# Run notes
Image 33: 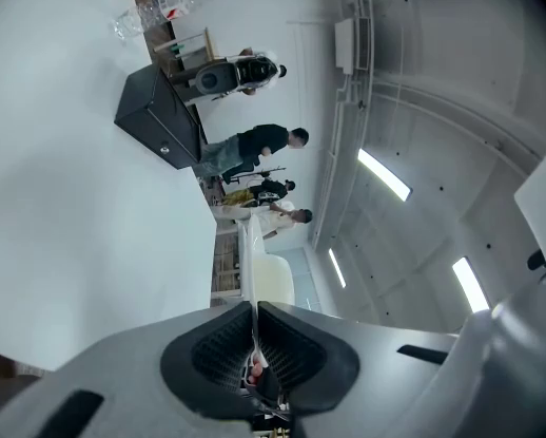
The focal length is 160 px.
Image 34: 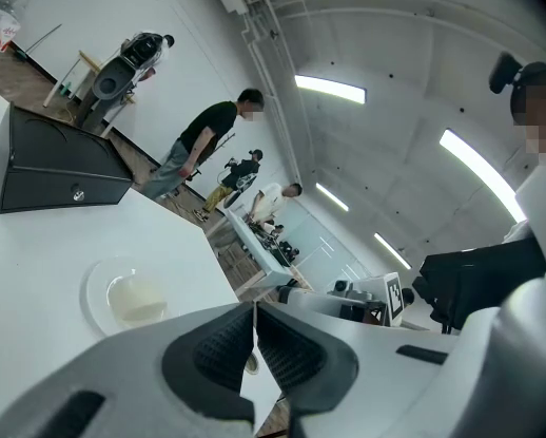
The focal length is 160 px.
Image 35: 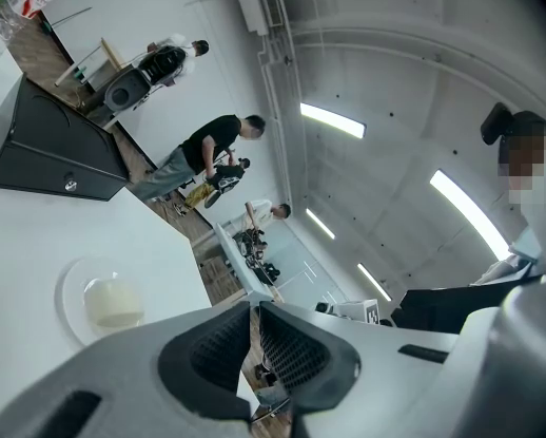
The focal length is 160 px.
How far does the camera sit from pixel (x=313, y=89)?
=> about 2.72 metres
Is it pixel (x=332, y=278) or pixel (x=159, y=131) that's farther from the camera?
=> pixel (x=332, y=278)
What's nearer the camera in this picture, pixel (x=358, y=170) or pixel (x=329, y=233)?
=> pixel (x=358, y=170)
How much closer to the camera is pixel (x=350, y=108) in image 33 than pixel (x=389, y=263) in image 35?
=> 1.27 metres
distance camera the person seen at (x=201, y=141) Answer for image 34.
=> about 1.07 metres
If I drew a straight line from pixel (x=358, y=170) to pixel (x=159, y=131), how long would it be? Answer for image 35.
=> about 4.06 metres
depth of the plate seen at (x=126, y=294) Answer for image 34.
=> about 0.16 metres
